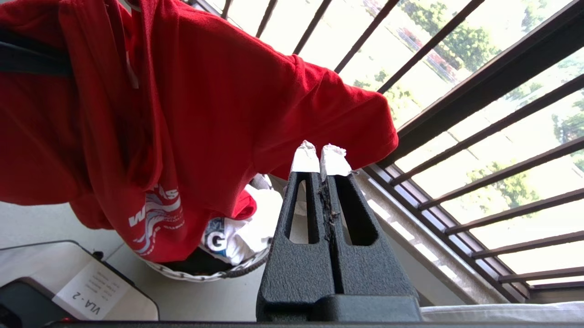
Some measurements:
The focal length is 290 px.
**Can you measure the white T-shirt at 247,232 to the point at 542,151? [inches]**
29.6 inches

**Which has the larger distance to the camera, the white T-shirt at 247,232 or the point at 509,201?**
the point at 509,201

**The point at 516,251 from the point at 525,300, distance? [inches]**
8.8 inches

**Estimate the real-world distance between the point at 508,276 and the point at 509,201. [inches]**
12.7 inches

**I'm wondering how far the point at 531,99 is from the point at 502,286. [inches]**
26.7 inches

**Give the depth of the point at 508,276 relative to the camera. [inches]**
39.5 inches

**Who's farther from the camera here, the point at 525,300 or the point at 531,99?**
the point at 525,300

